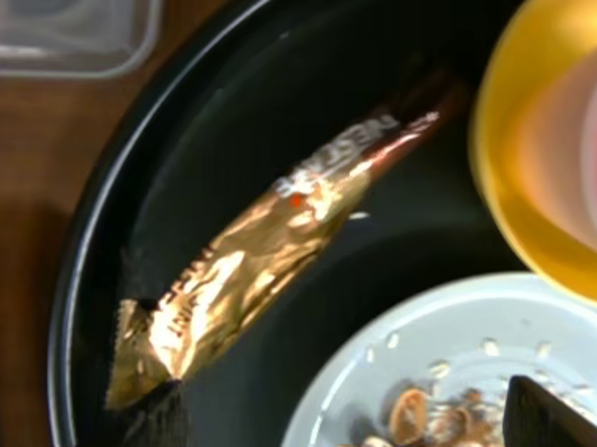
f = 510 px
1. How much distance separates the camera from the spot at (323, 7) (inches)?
Somewhere near 7.6 inches.
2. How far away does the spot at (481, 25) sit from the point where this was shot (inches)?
Maybe 7.7 inches.
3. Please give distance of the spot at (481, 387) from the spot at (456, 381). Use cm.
Close to 1.1 centimetres.
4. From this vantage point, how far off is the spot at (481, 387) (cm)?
About 20.7 centimetres.
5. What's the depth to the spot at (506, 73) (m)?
Estimated at 0.157 metres.
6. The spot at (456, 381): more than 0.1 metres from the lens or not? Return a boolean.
true
